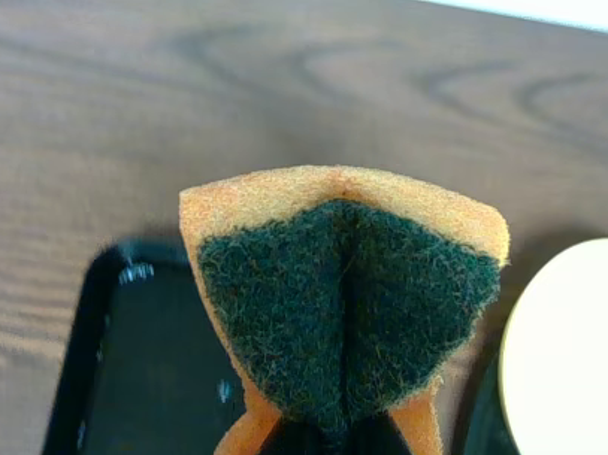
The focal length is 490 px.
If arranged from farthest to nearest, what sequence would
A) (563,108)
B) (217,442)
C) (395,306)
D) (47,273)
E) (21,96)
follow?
(563,108)
(21,96)
(47,273)
(217,442)
(395,306)

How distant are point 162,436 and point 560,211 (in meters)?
0.33

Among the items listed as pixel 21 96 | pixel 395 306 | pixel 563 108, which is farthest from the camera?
pixel 563 108

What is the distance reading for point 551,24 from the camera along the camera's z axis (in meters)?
0.46

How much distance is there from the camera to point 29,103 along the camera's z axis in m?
0.36

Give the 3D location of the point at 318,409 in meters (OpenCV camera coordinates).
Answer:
(0.002, 0.029, 0.075)

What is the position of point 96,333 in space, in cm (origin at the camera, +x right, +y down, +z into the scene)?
(-12.0, 6.2, 28.8)

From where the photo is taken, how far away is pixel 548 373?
30.1 centimetres

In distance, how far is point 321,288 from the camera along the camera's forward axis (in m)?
0.07

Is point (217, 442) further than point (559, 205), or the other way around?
point (559, 205)

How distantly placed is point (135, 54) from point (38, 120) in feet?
0.29

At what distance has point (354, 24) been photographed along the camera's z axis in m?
0.42

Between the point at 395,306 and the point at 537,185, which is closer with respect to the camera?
the point at 395,306

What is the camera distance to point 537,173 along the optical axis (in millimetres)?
387

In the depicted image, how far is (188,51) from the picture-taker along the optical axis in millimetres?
394

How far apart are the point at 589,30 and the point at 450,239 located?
1.657ft

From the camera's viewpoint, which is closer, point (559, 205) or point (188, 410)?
point (188, 410)

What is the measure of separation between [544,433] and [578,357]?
0.189ft

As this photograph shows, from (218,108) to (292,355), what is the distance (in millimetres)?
327

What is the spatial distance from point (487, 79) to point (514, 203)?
12.0 centimetres

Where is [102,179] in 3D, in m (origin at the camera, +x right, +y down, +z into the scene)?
(-0.138, -0.033, 0.344)

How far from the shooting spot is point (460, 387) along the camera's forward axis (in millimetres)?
315

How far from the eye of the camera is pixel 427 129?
39.1cm
